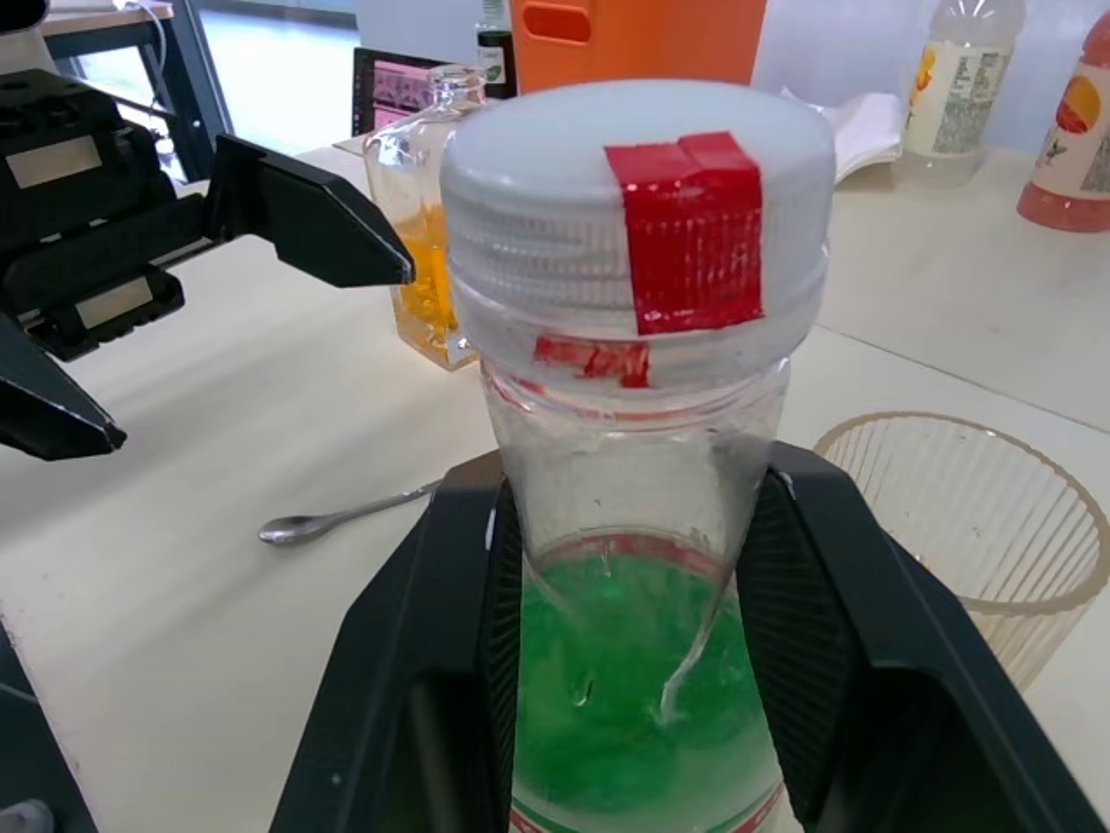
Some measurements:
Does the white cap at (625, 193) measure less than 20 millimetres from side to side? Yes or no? no
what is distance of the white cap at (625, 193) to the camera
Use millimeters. approx. 53 millimetres
